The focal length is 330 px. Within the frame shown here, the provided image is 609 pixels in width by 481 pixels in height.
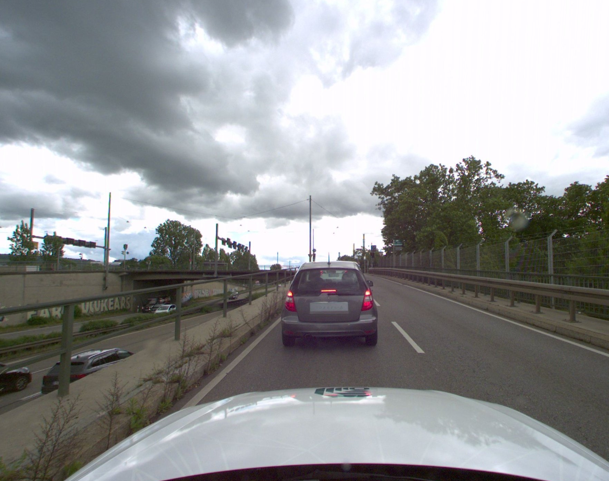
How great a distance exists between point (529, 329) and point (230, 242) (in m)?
62.9

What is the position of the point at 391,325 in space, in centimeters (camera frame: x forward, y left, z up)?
(782, -217, -203)

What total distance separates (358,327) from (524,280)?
7.81 meters

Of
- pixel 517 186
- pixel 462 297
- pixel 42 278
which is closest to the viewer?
pixel 462 297

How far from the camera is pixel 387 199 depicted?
45.0 meters

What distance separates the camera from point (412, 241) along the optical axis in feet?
117

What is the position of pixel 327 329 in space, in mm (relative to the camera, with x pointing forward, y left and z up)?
(5613, -430, -1499)

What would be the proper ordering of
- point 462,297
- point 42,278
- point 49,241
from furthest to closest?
1. point 49,241
2. point 42,278
3. point 462,297

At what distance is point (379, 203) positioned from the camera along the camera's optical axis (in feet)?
144

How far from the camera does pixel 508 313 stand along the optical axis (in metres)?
8.61

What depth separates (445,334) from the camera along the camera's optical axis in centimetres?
668

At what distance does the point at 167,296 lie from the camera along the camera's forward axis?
72.2m

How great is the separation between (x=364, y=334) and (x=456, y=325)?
9.92ft

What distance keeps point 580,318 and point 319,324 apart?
6337 millimetres

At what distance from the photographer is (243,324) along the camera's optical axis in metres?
7.64

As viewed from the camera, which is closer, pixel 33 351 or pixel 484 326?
pixel 484 326

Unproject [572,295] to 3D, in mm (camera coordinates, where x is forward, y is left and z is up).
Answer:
(6781, -5995, -1194)

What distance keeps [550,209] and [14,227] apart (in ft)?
273

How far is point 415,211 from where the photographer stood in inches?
1399

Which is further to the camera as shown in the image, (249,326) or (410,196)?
(410,196)

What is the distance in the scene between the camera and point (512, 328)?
6.98 meters

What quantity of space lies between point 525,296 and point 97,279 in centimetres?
5553

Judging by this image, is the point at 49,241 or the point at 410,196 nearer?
the point at 410,196
